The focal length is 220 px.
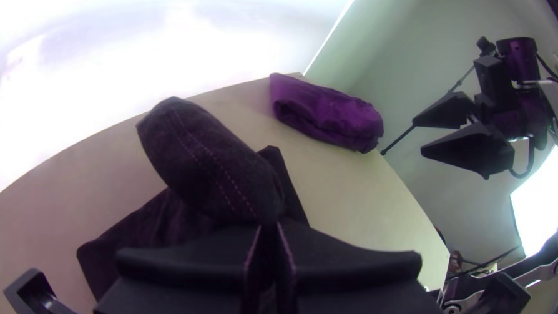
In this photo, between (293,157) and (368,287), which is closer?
(368,287)

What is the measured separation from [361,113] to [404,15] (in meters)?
1.30

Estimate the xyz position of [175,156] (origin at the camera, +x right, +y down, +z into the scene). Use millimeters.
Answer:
(-52, -1, 100)

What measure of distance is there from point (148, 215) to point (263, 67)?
1.949 feet

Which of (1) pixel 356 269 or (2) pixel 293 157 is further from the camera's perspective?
(2) pixel 293 157

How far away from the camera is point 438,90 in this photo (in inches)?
49.07

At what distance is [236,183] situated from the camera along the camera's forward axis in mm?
97

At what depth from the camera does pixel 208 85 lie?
557 mm

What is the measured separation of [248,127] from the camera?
0.40 meters

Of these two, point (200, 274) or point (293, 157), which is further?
point (293, 157)

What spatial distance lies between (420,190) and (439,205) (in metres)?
0.25

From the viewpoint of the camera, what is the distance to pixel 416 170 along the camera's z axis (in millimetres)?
1576

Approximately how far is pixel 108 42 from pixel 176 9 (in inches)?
5.62

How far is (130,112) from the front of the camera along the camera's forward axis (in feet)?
1.33

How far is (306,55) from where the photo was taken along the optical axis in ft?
2.64

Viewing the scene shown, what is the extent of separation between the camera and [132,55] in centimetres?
31.0

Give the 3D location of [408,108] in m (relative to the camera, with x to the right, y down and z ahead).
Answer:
(1.044, -0.391, 1.478)

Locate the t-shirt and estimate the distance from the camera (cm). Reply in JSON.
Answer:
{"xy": [214, 160], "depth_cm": 9.8}
